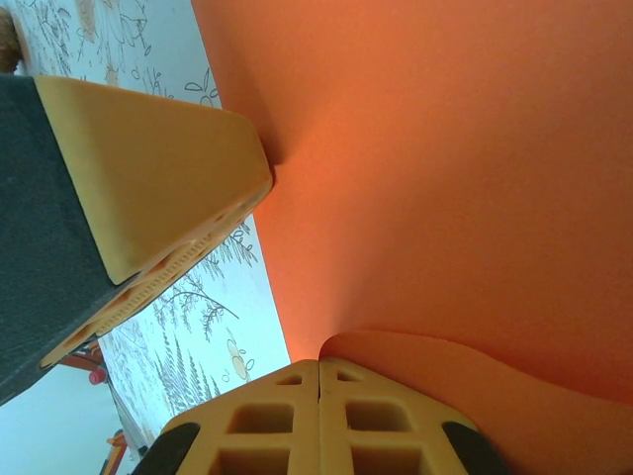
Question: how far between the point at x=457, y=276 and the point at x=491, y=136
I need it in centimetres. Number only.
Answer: 2.3

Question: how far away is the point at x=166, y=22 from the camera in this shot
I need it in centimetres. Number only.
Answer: 11.6

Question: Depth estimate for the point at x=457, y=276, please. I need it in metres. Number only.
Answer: 0.063

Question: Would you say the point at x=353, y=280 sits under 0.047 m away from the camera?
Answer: no

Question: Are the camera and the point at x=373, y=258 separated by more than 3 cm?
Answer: yes

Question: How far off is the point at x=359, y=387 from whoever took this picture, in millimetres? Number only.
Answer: 76

